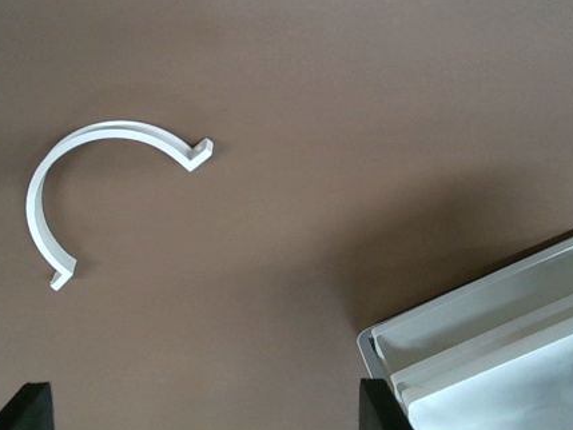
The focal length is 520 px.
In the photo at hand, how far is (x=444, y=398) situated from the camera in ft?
1.414

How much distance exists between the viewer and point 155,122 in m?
0.423

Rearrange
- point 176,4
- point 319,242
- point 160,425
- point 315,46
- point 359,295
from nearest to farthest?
point 176,4 → point 315,46 → point 319,242 → point 359,295 → point 160,425

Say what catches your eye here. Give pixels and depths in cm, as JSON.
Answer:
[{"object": "drawer", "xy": [505, 335], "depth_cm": 48.7}]

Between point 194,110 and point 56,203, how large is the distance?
14.9 centimetres

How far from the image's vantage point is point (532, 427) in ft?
1.489

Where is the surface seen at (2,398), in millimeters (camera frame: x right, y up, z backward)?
(-303, -196, -532)

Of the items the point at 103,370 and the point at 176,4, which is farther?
the point at 103,370

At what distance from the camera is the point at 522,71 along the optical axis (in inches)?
18.18

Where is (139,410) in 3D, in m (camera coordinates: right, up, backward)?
(-0.165, -0.219, -0.573)

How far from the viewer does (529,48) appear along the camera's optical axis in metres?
0.453

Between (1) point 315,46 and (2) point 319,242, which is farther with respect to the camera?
(2) point 319,242

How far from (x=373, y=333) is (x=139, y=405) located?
0.268m

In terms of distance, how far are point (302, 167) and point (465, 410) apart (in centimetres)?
24.2

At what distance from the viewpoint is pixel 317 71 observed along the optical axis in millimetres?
428

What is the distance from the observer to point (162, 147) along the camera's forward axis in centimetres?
41.6

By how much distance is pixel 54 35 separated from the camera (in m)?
0.377

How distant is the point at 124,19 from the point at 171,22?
3.6 centimetres
